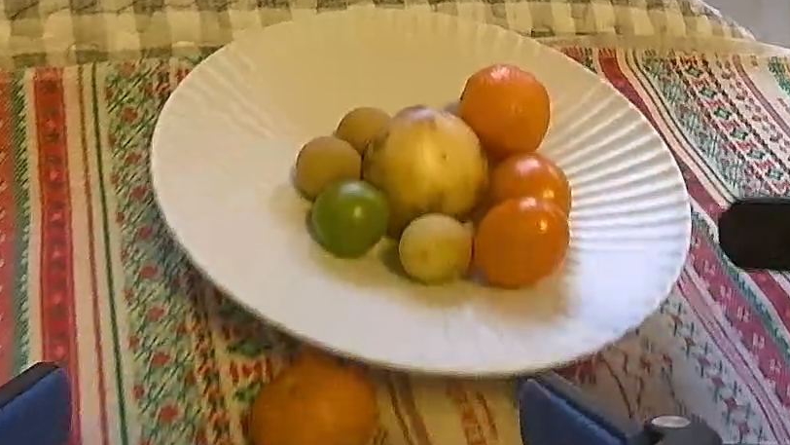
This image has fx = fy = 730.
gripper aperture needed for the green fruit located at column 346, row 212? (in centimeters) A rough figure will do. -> About 3 cm across.
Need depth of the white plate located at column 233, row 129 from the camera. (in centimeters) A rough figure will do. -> Roughly 30 cm from the viewpoint.
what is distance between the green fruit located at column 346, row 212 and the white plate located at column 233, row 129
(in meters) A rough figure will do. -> roughly 0.07 m
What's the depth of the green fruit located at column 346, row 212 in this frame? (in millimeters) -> Around 267 mm.
